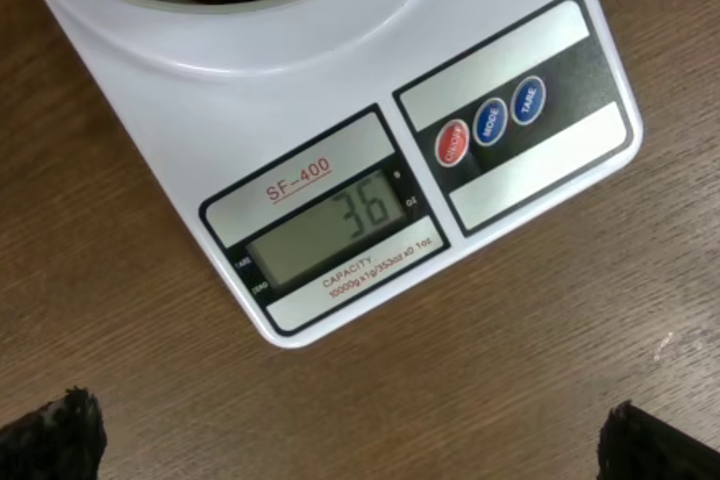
Along whichever side is longest, how long is the display near (363,208)?
2 inches.
Work out how far the display near (363,208) is from the camera's viewpoint.
7 inches.
